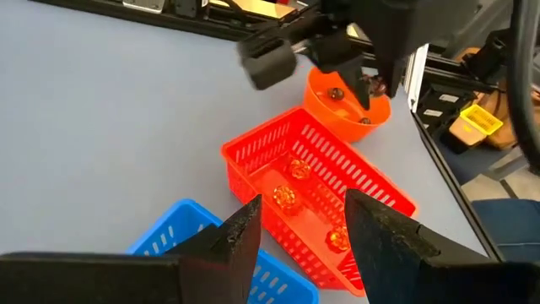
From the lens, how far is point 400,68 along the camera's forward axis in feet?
0.708

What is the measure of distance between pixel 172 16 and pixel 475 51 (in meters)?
0.643

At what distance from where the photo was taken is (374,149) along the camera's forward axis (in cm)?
36.7

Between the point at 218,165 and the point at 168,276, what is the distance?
248mm

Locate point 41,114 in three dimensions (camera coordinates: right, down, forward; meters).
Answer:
(-0.220, -0.039, 0.257)

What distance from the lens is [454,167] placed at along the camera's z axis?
0.921 meters

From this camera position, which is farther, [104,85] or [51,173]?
[104,85]

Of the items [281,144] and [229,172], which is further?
[281,144]

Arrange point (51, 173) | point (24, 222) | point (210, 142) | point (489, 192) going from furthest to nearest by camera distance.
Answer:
1. point (489, 192)
2. point (210, 142)
3. point (51, 173)
4. point (24, 222)

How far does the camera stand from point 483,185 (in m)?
1.416

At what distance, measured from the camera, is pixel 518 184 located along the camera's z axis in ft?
5.485

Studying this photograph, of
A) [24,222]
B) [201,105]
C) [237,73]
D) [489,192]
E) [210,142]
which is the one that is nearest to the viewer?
[24,222]

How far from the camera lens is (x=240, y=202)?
0.262 meters

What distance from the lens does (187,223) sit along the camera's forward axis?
0.194 meters

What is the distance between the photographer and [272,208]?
0.680 ft

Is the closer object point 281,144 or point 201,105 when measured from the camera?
point 281,144

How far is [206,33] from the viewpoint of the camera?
0.413m

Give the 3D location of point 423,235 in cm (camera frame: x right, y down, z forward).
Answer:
(3.7, 2.0, 6.7)

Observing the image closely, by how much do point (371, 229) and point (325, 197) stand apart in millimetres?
215

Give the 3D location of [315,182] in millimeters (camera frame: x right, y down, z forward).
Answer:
(48, 30, 300)

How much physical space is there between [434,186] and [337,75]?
0.656 ft

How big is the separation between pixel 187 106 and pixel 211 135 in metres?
0.049

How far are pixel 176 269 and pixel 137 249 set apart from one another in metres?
0.146
